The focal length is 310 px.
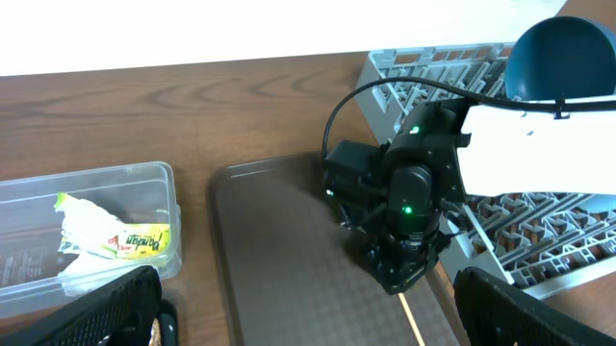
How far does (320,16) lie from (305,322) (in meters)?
0.593

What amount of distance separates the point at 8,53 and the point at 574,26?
0.954m

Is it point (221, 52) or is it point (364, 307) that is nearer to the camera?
point (364, 307)

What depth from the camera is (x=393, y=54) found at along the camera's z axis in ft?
2.050

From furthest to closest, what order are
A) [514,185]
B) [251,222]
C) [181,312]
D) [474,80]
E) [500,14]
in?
[500,14]
[474,80]
[251,222]
[181,312]
[514,185]

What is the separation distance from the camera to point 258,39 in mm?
667

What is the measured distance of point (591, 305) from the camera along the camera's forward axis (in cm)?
48.2

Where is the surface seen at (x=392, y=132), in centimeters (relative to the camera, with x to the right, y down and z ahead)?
(14.6, -7.4, 56.3)

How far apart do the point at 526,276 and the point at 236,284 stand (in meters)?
0.436

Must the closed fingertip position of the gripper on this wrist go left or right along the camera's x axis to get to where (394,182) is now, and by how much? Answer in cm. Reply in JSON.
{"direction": "right", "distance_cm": 7.0}

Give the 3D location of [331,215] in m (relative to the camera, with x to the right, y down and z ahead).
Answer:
(0.033, 0.068, 0.501)

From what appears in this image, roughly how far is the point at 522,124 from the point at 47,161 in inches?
24.40

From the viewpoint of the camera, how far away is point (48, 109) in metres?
0.540

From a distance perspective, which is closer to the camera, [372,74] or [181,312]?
[181,312]

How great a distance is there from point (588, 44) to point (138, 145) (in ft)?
2.447

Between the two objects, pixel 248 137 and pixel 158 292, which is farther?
pixel 248 137

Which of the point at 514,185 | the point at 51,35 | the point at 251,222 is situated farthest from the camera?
the point at 51,35

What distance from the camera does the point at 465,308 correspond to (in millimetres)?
92

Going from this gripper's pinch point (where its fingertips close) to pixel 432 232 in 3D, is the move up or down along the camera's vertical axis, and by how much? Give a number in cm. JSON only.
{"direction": "down", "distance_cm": 2.6}

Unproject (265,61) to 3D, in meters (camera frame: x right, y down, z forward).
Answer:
(-0.102, -0.249, 0.697)

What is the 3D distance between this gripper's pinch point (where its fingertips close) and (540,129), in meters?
0.200

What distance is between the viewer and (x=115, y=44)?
58.7 centimetres

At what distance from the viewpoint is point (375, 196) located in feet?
1.030

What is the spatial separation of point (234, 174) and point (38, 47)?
0.425 m

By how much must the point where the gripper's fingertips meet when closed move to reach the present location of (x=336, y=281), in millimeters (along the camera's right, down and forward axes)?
(37, 119, 347)

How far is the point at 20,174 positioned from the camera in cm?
46.6

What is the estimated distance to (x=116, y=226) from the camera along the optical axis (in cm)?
39.7
